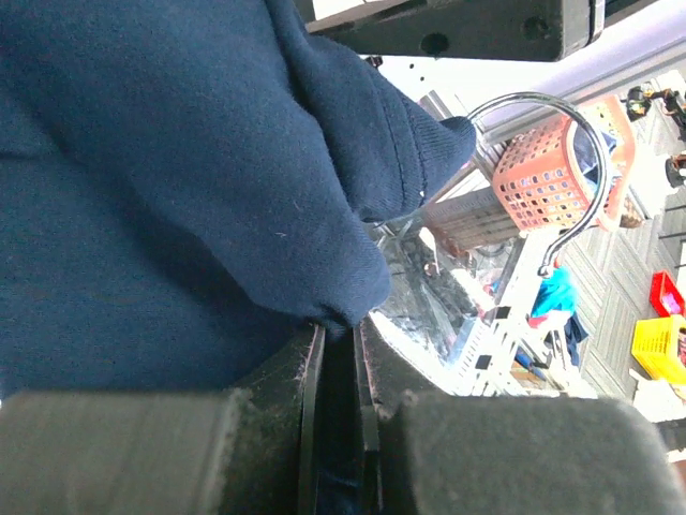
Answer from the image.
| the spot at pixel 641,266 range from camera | 3.1 metres |
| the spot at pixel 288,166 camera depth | 0.1 metres |
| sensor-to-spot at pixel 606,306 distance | 2.7 metres |
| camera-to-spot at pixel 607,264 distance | 2.8 metres |
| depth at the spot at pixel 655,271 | 3.2 metres |
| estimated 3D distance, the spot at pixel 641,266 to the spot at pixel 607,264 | 0.5 metres |
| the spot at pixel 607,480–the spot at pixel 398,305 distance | 0.6 metres |
